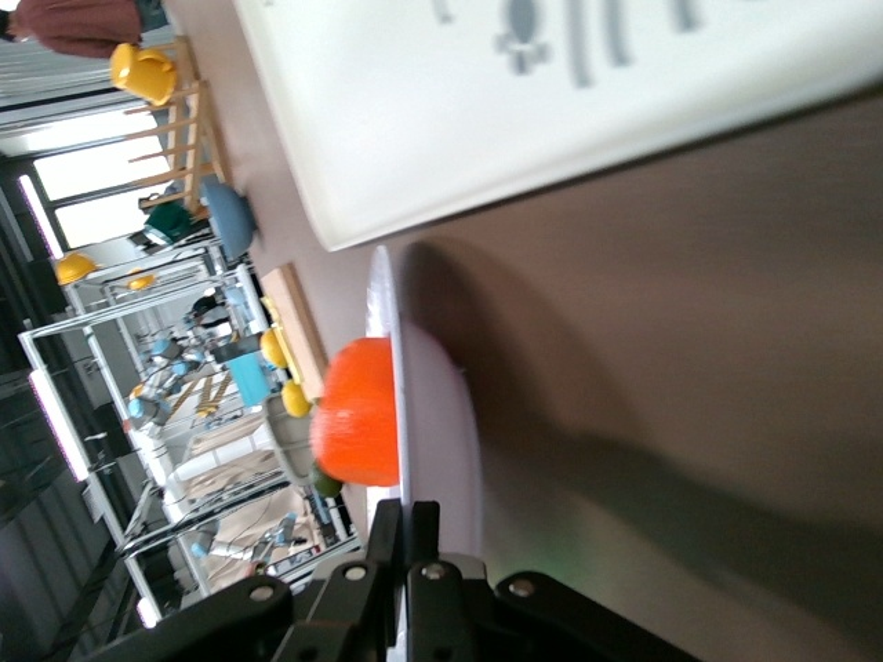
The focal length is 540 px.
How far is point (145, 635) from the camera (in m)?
0.098
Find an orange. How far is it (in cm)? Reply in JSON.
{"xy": [363, 413], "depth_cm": 21.9}
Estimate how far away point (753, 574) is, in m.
0.129
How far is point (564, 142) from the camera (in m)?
0.131
